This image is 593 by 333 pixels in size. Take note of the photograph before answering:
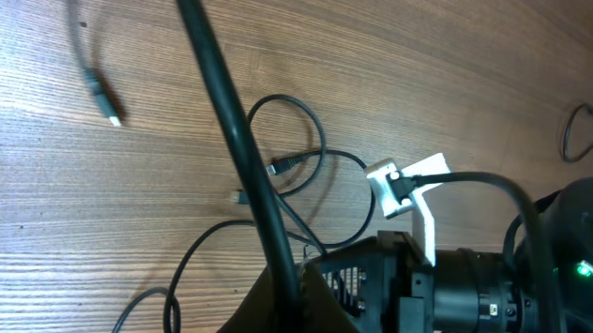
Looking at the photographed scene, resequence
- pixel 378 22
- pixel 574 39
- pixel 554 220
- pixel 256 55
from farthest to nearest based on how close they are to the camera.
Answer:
pixel 574 39 > pixel 378 22 > pixel 256 55 > pixel 554 220

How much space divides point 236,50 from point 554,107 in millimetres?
567

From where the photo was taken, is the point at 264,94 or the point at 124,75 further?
the point at 264,94

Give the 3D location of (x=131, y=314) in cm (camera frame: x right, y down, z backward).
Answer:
(-17.2, 15.5, -31.5)

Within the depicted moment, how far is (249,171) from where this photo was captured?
0.214ft

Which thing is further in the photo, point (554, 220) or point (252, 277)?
point (252, 277)

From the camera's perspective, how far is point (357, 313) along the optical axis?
7.81 inches

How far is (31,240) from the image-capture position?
0.27 metres

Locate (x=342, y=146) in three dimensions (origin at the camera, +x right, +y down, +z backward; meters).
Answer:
(0.057, -0.025, -0.380)

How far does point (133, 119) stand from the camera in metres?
0.29

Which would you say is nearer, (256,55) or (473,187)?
(256,55)

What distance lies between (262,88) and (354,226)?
215 mm

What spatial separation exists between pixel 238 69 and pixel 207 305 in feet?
0.87

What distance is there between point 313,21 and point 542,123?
466mm

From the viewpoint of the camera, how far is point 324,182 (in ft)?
1.24

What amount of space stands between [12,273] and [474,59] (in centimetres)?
60.0

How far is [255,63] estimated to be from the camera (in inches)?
12.68

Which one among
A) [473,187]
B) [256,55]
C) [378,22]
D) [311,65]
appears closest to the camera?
[256,55]

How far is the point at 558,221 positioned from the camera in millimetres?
150

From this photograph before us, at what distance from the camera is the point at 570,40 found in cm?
52.4

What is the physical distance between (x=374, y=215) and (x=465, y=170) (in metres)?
0.18

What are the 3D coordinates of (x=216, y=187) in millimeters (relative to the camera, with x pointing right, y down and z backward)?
(-86, 22, -327)

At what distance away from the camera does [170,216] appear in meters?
0.31
